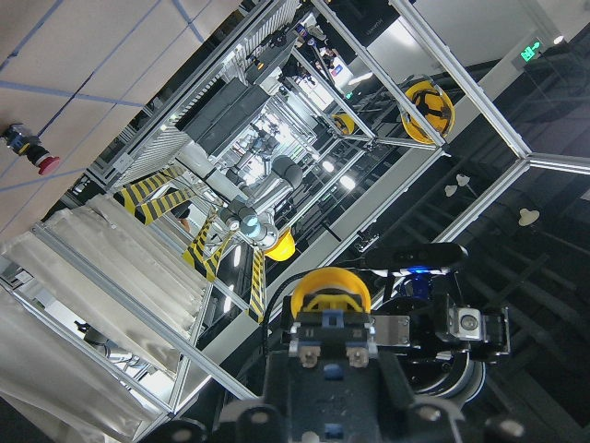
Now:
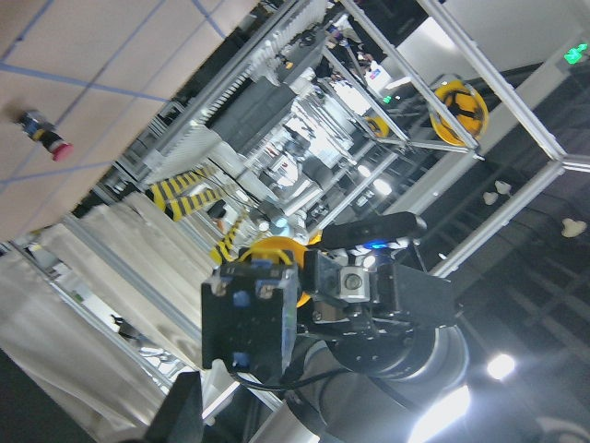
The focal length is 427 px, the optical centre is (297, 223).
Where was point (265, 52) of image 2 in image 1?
[237, 53]
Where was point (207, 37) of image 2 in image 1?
[187, 43]
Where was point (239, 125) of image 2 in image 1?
[211, 127]
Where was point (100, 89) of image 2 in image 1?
[83, 99]
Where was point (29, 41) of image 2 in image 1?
[23, 57]
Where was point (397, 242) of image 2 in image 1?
moved
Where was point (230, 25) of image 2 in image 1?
[209, 30]
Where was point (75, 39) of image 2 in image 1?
[65, 51]
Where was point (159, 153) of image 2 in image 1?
[129, 157]
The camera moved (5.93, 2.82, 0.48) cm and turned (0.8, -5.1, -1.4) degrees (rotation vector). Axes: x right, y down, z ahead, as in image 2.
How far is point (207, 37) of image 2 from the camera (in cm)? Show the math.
In image 1: (187, 43)
Lens distortion: small
Corrected for the turn = (187, 43) rotated by (-0.8, 5.1, 1.4) degrees = (231, 51)
Parallax in x = 231 - 207 = 24 px
Pixels from centre = 231 - 297 = -66 px
Depth = (focal length × move right - pixels from centre × move ahead) / parallax = (427 × 5.93 - (-66) × 0.48) / 24 = (2532.11 - (-31.68)) / 24 = 2563.79 / 24 = 106.8 cm
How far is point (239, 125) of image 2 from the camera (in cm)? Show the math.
In image 1: (211, 127)
Lens distortion: small
Corrected for the turn = (211, 127) rotated by (-0.8, 5.1, 1.4) degrees = (252, 133)
Parallax in x = 252 - 239 = 13 px
Pixels from centre = 252 - 297 = -45 px
Depth = (focal length × move right - pixels from centre × move ahead) / parallax = (427 × 5.93 - (-45) × 0.48) / 13 = (2532.11 - (-21.6)) / 13 = 2553.71 / 13 = 196.4 cm
